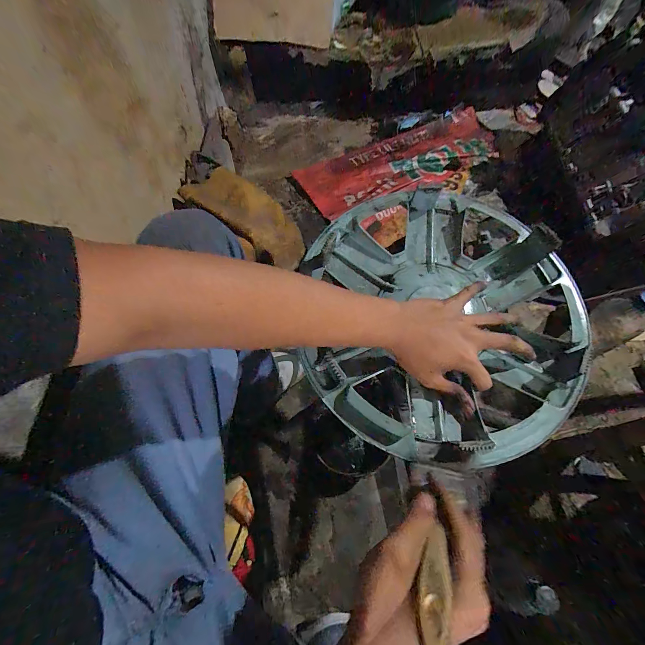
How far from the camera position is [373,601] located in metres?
0.216

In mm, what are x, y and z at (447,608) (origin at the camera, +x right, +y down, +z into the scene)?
(79, 180, 198)

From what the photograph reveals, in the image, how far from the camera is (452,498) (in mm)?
269

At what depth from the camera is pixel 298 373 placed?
2.577ft

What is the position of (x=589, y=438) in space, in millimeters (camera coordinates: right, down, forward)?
(600, 261, 706)

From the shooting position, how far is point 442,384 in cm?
35.4

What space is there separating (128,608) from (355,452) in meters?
0.508

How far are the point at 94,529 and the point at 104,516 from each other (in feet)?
0.039

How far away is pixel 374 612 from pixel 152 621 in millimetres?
229

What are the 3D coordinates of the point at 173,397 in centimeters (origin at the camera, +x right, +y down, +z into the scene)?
(-17.7, 8.9, 37.1)

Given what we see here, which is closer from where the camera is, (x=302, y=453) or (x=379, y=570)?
(x=379, y=570)

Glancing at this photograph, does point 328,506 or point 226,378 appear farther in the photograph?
point 328,506

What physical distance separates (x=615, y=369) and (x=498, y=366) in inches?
27.19

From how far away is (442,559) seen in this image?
0.735 ft

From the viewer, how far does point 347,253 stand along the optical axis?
419 mm

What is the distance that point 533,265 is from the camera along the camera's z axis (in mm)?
413

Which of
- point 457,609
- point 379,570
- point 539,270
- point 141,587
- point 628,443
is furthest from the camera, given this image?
point 628,443

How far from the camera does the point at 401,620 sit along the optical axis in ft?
0.681

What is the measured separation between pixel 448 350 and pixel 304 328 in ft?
0.562

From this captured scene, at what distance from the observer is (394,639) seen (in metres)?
0.205

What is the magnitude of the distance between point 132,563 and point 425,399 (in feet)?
1.158

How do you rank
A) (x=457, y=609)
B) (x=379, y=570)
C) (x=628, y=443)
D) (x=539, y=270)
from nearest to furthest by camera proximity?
(x=457, y=609), (x=379, y=570), (x=539, y=270), (x=628, y=443)

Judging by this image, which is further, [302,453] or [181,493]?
[302,453]
